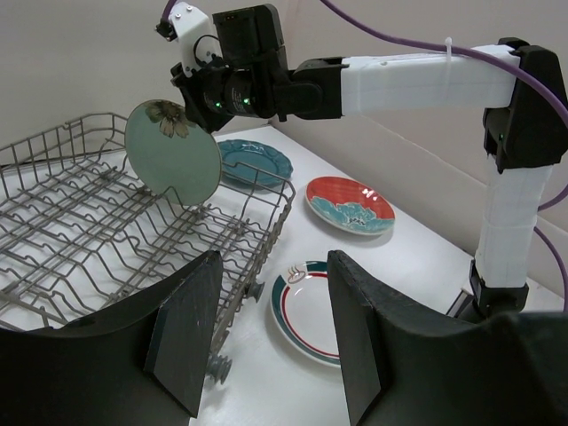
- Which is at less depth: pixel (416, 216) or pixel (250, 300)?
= pixel (250, 300)
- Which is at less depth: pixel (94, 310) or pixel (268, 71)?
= pixel (268, 71)
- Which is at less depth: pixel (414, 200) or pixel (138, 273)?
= pixel (138, 273)
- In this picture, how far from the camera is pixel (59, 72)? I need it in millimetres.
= 616
